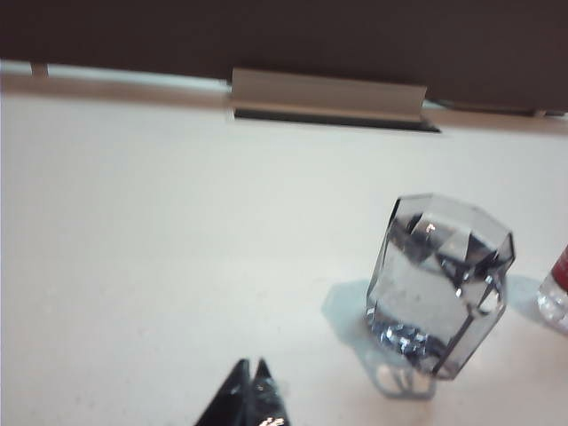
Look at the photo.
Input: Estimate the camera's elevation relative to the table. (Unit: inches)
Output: ~9.3 inches.
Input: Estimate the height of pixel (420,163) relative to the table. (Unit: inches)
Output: ~0.0 inches.
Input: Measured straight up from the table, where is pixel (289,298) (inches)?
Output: ~0.0 inches.
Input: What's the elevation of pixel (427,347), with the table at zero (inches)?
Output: ~1.6 inches.
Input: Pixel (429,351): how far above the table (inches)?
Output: ~1.6 inches.
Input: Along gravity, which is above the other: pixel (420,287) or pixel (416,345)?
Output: Pixel (420,287).
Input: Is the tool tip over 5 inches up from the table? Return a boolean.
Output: True.
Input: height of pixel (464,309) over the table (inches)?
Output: ~3.4 inches.
